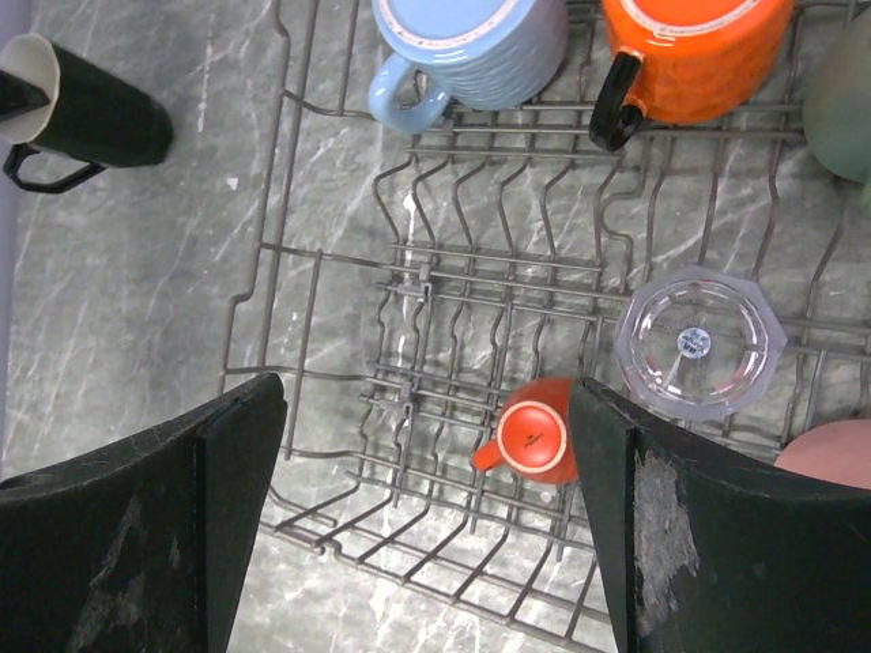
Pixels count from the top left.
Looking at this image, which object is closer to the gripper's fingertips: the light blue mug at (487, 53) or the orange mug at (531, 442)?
the orange mug
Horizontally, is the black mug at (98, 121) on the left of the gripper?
yep
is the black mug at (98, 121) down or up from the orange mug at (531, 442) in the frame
up
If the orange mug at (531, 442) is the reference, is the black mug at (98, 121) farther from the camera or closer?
farther
